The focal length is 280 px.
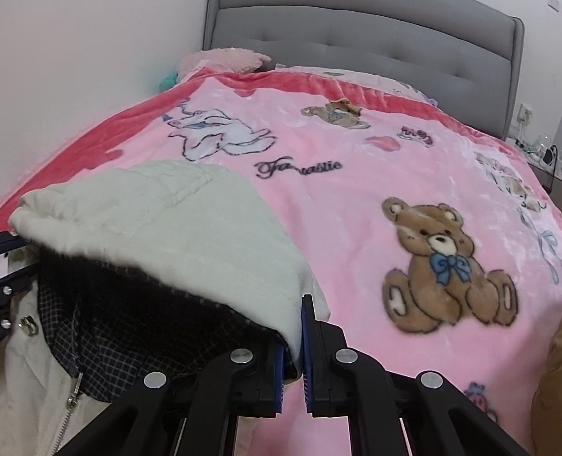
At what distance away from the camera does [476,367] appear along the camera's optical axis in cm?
18.5

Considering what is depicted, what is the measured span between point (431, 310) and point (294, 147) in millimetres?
370

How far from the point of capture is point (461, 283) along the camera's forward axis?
0.852ft

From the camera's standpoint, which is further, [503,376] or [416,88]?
[416,88]

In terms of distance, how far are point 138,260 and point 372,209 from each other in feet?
1.047

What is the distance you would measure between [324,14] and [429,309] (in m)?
1.262

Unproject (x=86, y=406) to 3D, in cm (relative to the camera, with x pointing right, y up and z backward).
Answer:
(-14.1, -12.4, -12.9)

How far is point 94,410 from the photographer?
13.0 centimetres

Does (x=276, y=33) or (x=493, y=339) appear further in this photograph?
(x=276, y=33)

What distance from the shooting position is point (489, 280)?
26.3cm

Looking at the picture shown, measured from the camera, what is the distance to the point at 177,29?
95.6cm

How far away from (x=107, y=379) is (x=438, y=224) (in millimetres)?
405

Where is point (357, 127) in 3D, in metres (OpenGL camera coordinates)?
(0.178, 0.241, -0.611)

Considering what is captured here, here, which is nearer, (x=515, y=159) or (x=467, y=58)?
(x=515, y=159)

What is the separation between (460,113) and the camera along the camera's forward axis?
0.940m

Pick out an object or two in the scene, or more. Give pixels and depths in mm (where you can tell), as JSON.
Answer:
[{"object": "grey padded headboard", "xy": [360, 42], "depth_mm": 962}, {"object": "zipper", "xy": [70, 406]}, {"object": "pink plush", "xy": [225, 60], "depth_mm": 939}, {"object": "pink cartoon blanket", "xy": [383, 186], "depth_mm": 408}, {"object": "cream quilted hooded jacket", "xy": [166, 217]}]

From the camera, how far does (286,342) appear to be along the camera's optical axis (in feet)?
0.290

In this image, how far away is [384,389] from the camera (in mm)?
60
